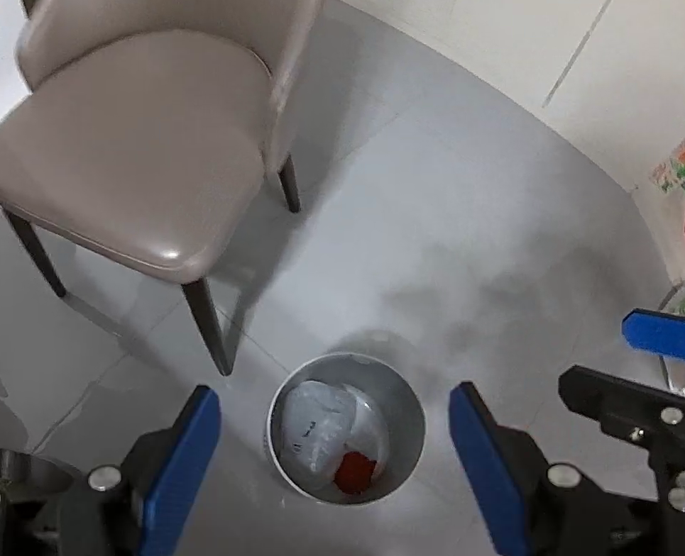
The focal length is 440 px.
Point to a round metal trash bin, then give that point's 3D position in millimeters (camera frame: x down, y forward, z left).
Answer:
[406, 393], at (174, 636, -97)

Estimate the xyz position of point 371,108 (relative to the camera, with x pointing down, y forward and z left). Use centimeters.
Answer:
(-50.6, 123.6, -8.8)

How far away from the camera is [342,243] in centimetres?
101.9

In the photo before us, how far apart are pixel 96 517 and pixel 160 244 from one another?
448 mm

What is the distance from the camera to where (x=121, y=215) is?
0.470 meters

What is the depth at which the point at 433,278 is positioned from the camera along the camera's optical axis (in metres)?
1.014

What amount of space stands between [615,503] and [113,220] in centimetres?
52.8

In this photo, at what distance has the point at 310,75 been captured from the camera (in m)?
1.268

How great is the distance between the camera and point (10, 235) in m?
0.896

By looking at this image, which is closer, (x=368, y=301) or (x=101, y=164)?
(x=101, y=164)

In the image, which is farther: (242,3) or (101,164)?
(242,3)

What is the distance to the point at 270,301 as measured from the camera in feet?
3.057

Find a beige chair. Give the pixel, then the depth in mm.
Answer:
[161,128], 534 mm

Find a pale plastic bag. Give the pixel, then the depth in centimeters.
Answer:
(324, 425), 70.8 centimeters

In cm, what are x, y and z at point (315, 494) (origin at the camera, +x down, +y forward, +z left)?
(37.3, 68.5, 4.5)

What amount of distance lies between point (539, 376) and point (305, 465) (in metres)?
0.600

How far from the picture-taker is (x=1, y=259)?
86.6cm

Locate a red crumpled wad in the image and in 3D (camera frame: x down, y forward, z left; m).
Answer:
(356, 469), at (0.350, 0.742, -0.027)

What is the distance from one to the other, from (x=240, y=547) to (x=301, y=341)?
1.460ft

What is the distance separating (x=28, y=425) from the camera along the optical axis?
0.725 metres

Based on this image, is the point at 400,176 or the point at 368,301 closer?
the point at 368,301
